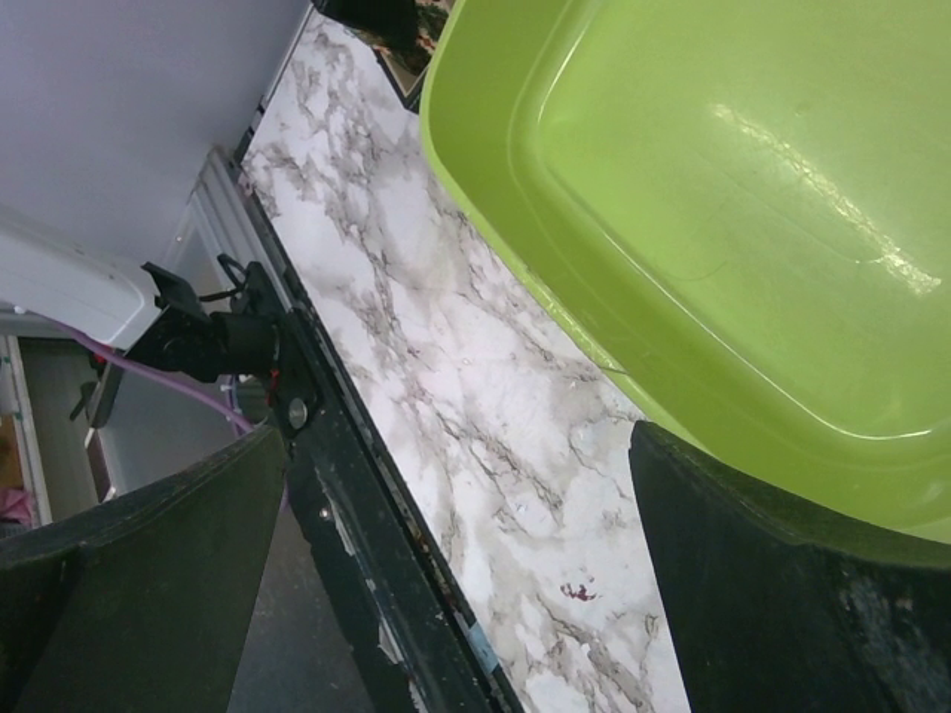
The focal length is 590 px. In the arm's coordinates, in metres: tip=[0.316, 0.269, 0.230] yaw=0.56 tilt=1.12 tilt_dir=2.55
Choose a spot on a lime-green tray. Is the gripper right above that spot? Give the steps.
Lime-green tray: pixel (711, 181)
Spot straight below the gripper: (723, 421)
Error right in the picture ≈ 0.002 m
Error up in the picture ≈ 0.129 m
Picture right, in the arm's axes = (cos(yaw), sin(yaw)) = (cos(0.56), sin(0.56)) = (0.847, 0.531)
Picture up, in the arm's axes = (-sin(yaw), cos(yaw)) = (-0.531, 0.847)
Move = error right × picture right + error up × picture up = 0.002 × (0.847, 0.531) + 0.129 × (-0.531, 0.847) = (-0.067, 0.110) m
New position = tip + move = (0.316, 0.269) + (-0.067, 0.110) = (0.249, 0.379) m
Distance to move = √((-0.067)² + 0.110²) = 0.129 m
Lined up (within 0.02 m)? 0.129 ≥ 0.02, so no
